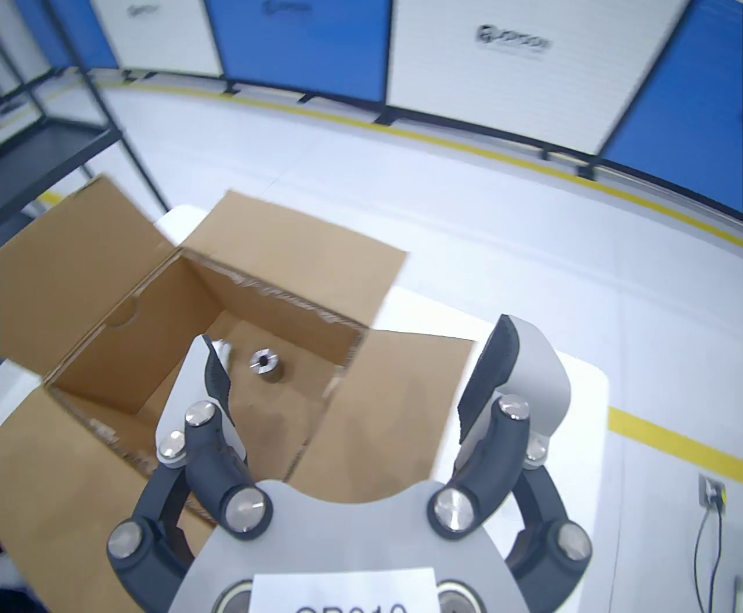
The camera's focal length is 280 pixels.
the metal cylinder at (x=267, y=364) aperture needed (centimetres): 4
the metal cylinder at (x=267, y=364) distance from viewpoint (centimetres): 42
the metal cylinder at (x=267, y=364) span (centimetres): 5
